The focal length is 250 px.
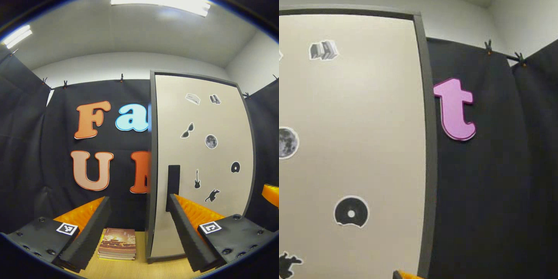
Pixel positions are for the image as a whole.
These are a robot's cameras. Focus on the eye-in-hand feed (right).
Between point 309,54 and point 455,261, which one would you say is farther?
point 455,261

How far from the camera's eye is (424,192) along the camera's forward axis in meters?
0.344

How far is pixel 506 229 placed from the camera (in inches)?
38.92

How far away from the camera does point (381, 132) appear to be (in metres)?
0.353

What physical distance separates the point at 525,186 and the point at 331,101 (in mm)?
1035

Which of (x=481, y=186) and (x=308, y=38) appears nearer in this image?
(x=308, y=38)

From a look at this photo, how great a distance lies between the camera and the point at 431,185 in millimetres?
350

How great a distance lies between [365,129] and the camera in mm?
347

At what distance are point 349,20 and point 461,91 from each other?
0.787 m

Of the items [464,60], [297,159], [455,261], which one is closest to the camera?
[297,159]

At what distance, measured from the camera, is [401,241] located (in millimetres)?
312

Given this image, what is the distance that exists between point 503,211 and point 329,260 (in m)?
0.902

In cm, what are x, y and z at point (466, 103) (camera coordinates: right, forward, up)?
(23.0, 112.1, 18.5)

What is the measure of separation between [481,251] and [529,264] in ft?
1.131

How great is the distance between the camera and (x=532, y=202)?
108.2 cm

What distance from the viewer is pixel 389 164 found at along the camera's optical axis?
0.341m

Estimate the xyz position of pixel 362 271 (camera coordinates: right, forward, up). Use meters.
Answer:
(-0.063, 0.284, -0.204)
